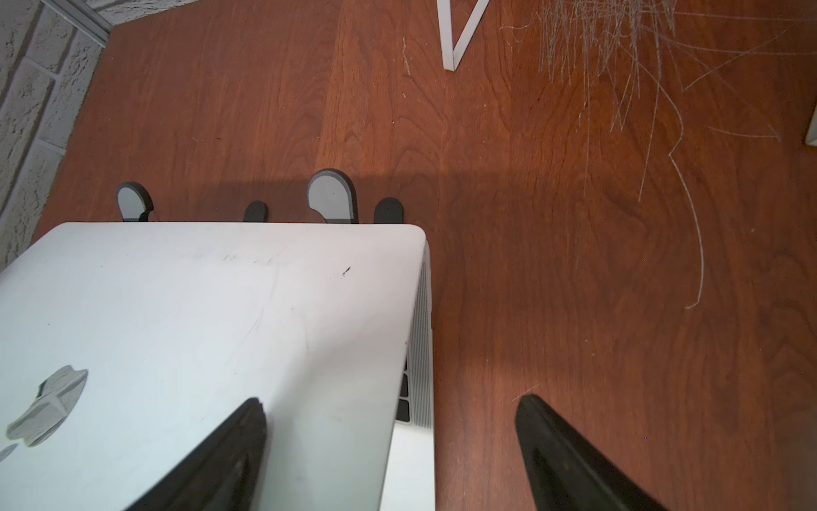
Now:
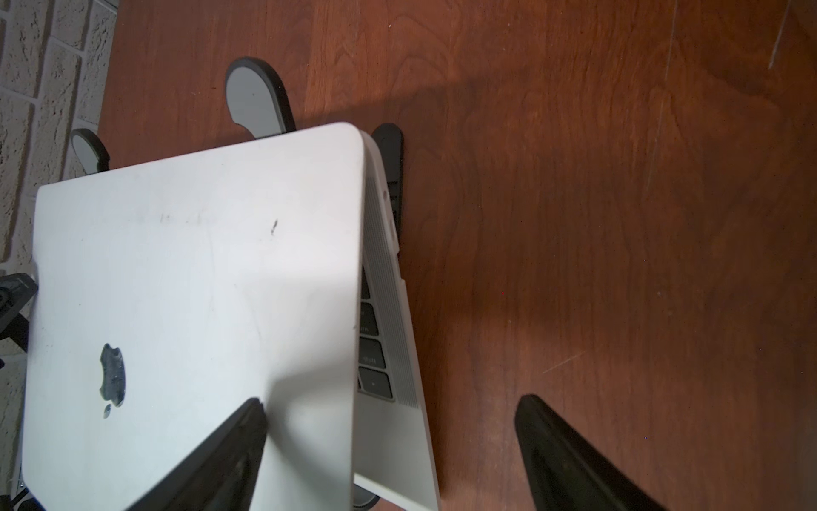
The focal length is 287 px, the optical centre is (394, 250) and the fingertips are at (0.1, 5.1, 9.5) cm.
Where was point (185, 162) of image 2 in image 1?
[266, 227]
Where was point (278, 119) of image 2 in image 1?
[350, 211]
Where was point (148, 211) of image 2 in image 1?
[211, 252]
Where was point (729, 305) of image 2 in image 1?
[626, 350]
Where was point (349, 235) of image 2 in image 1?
[411, 284]
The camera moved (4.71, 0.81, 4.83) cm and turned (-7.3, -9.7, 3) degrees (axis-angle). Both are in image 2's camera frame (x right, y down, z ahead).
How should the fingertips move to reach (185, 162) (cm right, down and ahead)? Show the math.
Same point in image 1: (266, 227)
Lens distortion: small
Corrected for the turn = (266, 227) rotated by (7.3, 9.7, -3) degrees = (317, 197)
Shift in x = 317 - 185 = 132 px
Pixels from centre = 317 - 394 = -77 px
Depth = (focal length * move right - pixels from centre * move ahead) / shift = (287 * 4.71 - (-77) * 4.83) / 132 = (1351.77 - (-371.91)) / 132 = 1723.68 / 132 = 13.1 cm
Right of the camera: about -9.6 cm
Down from the camera: about -3.7 cm
Offset = (right, down, depth) - fingertips = (-9.6, -3.7, 13.1) - (0.1, 5.1, 9.5) = (-9.7, -8.8, 3.6) cm
Between the fingers? no
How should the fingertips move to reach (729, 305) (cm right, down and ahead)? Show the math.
Same point in image 1: (626, 350)
Lens distortion: small
Corrected for the turn = (626, 350) rotated by (7.3, 9.7, -3) degrees = (714, 309)
Shift in x = 714 - 729 = -15 px
Pixels from centre = 714 - 394 = 320 px
Depth = (focal length * move right - pixels from centre * move ahead) / shift = (287 * 4.71 - 320 * 4.83) / (-15) = (1351.77 - 1545.6) / (-15) = -193.83 / (-15) = 12.9 cm
Right of the camera: about 15.1 cm
Down from the camera: about 2.3 cm
Offset = (right, down, depth) - fingertips = (15.1, 2.3, 12.9) - (0.1, 5.1, 9.5) = (15.0, -2.8, 3.4) cm
Between the fingers? no
